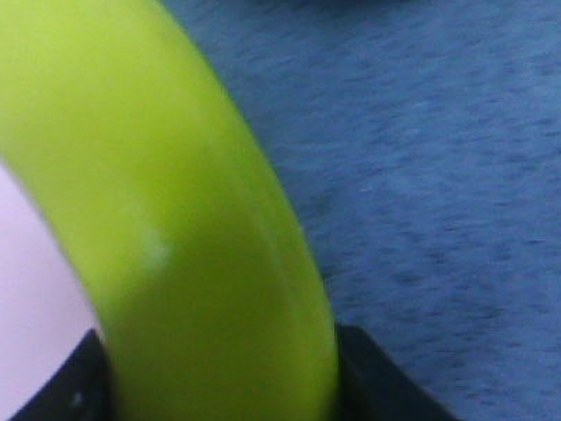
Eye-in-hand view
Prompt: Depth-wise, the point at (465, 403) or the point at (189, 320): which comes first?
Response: point at (189, 320)

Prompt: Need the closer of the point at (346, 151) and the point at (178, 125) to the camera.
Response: point at (178, 125)

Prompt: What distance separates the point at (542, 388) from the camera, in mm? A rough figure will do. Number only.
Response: 217

